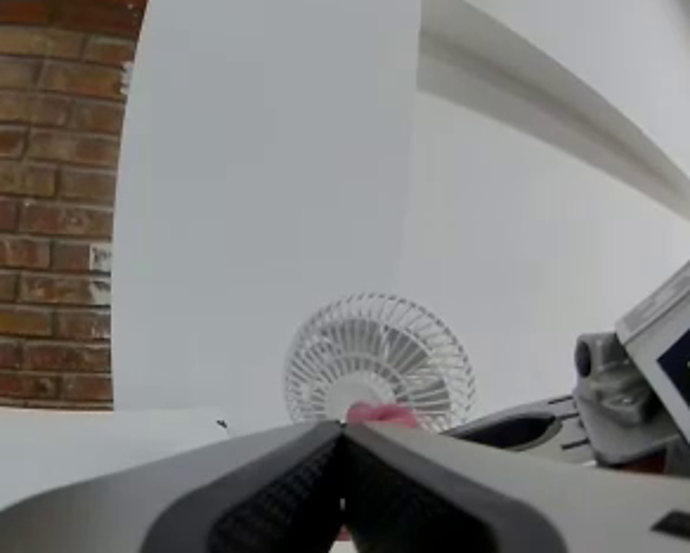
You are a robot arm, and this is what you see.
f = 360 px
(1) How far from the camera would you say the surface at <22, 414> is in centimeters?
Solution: 30.7 cm
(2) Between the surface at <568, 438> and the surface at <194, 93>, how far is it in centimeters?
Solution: 46.8 cm
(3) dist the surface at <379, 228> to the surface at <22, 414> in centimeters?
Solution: 52.4 cm
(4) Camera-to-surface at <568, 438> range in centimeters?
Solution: 13.9 cm
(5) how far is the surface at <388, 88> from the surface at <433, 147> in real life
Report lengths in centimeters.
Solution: 31.3 cm
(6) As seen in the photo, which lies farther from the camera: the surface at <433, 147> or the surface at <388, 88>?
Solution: The surface at <433, 147>
